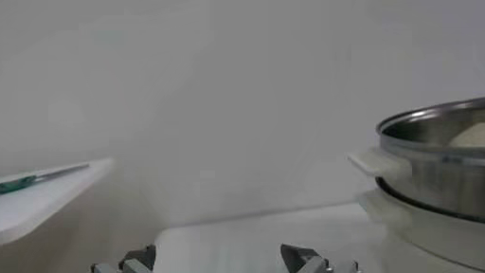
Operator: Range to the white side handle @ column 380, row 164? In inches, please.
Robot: Its depth is about 14.1 in.
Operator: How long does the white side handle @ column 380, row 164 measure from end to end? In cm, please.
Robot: Roughly 7.8 cm.
